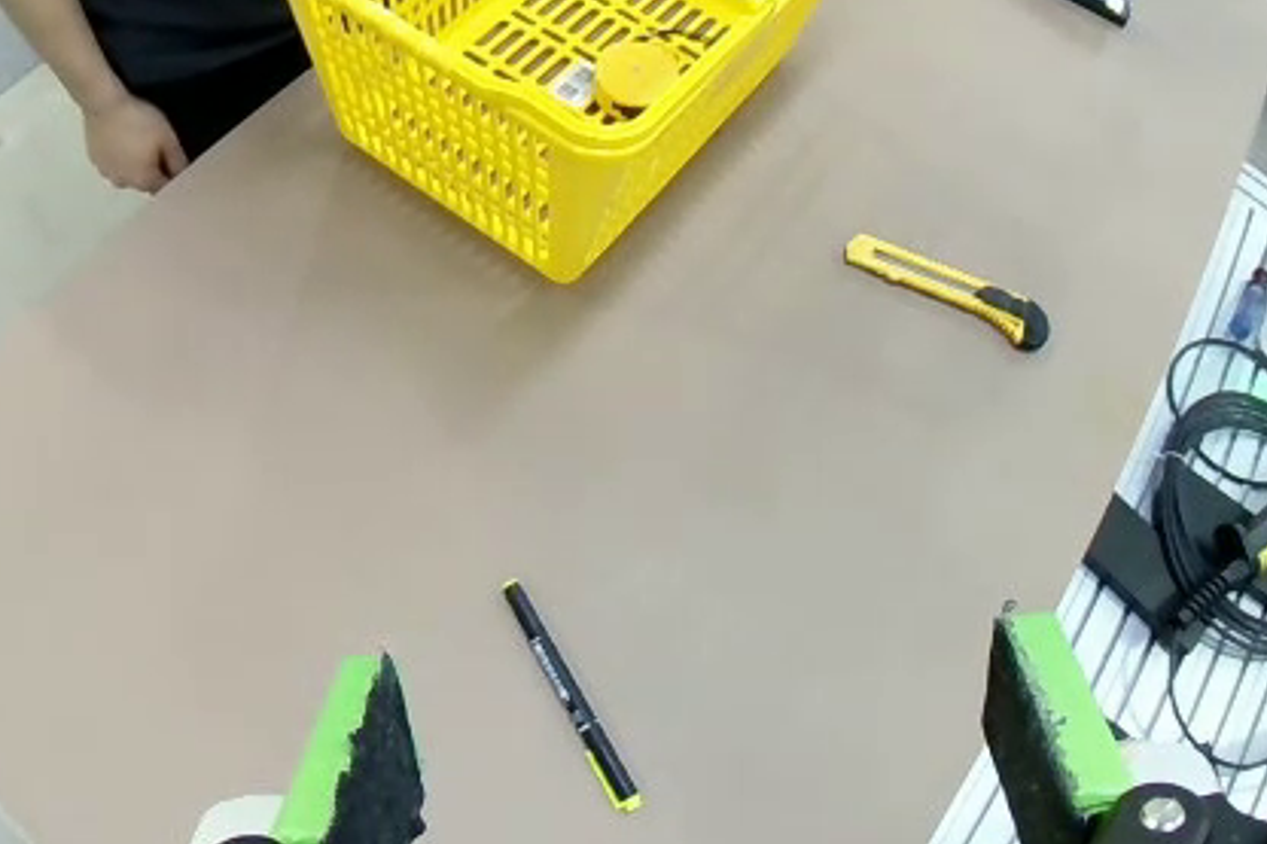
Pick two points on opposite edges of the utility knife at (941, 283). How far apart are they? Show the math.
Real size ≈ 14.6 cm
Edges: (850, 237), (1046, 336)
Size in pixels = √((1046 − 850)² + (336 − 237)²) = 220 px
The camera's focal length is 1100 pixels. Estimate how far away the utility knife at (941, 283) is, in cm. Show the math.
Distance = focal length × real size / size in pixels = 1100 × 14.6 / 220 = 73.0 cm
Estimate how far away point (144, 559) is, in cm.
54.8
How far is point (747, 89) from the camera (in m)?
0.724
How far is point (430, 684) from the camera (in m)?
0.539
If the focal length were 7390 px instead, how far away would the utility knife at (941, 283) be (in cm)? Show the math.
Distance = focal length × real size / size in pixels = 7390 × 14.6 / 220 = 490.4 cm
